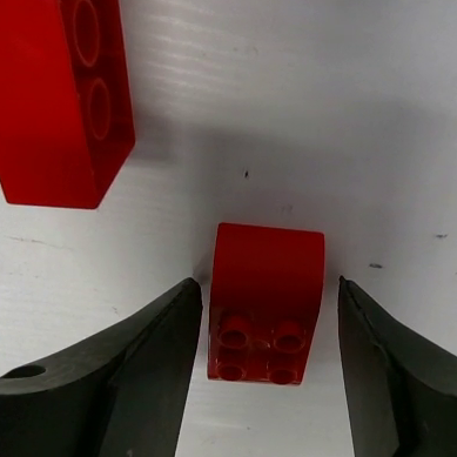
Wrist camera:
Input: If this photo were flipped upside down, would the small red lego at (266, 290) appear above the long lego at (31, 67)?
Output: yes
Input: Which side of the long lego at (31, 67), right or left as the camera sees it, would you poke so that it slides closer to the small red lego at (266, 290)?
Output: left
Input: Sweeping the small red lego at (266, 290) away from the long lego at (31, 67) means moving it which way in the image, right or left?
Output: right
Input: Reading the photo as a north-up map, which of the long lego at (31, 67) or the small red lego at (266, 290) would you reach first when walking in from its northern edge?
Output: the long lego
